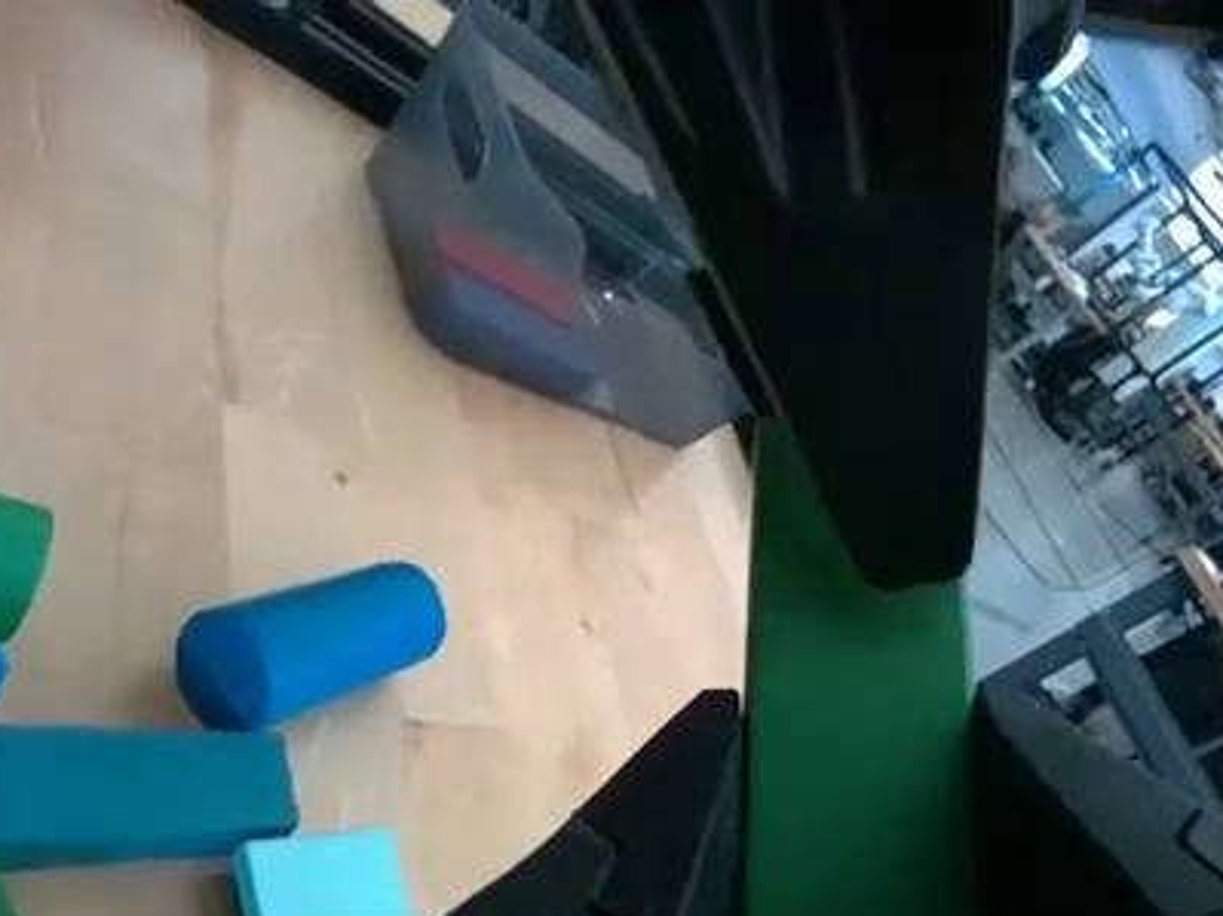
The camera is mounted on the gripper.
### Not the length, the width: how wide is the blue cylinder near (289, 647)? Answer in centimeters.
~2.9cm

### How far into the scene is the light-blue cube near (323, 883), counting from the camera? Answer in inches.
~8.4in

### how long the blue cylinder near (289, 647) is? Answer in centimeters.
~6.6cm

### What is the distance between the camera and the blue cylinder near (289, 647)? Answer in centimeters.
~22.9cm

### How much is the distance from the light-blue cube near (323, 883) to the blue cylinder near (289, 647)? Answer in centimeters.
~5.4cm

